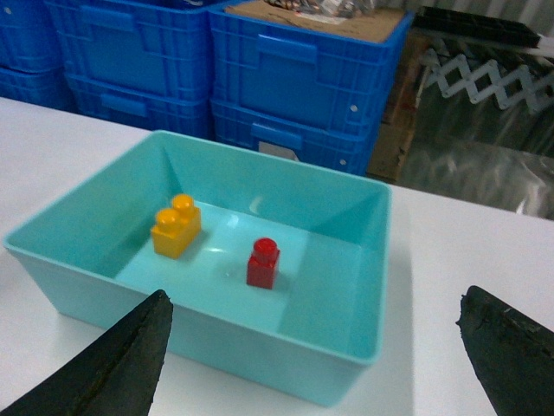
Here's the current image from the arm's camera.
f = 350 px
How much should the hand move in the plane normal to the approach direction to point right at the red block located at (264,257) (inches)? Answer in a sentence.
Aligning the claw with the red block located at (264,257) in the tool frame takes 1.2 inches left and 6.2 inches down.
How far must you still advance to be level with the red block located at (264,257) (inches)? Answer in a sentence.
Only counting the approach direction, the red block located at (264,257) is forward of the fingertip plane by 9.0 inches.
